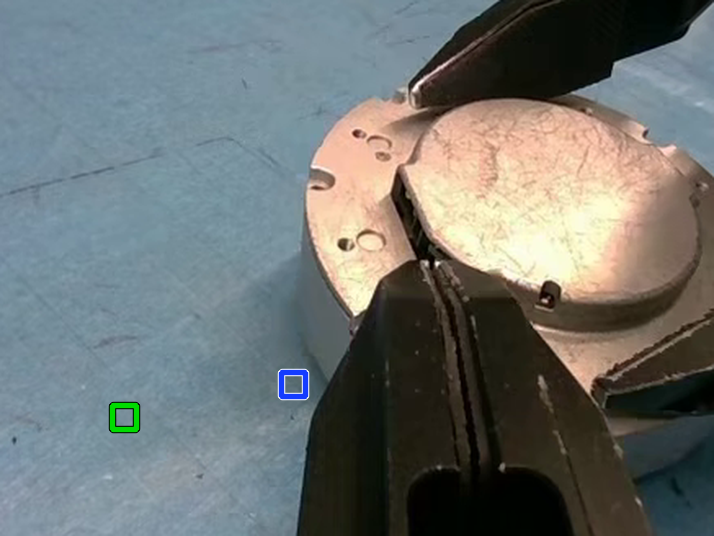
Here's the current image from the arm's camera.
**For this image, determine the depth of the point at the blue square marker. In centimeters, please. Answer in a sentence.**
Along the camera's viewing axis, the point at the blue square marker is 13.7 centimetres out.

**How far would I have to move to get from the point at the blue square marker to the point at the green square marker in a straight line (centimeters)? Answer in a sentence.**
The point at the green square marker lies at a distance from the point at the blue square marker of about 3.3 centimetres.

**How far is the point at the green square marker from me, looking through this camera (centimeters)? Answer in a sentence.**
The estimated depth of the point at the green square marker from the camera is 12.6 centimetres.

